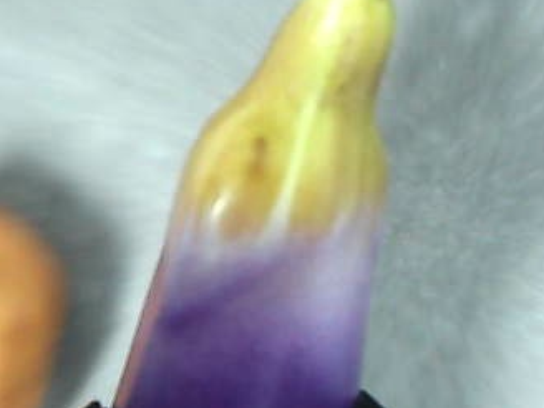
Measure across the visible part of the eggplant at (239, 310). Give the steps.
Physical span ≈ 3.2 cm
Endpoints: (146, 301), (366, 324)
Span in the image = √((366 − 146)² + (324 − 301)²) = 221 px
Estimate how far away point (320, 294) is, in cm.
10.0
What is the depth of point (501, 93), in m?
0.166
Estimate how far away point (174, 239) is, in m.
0.108
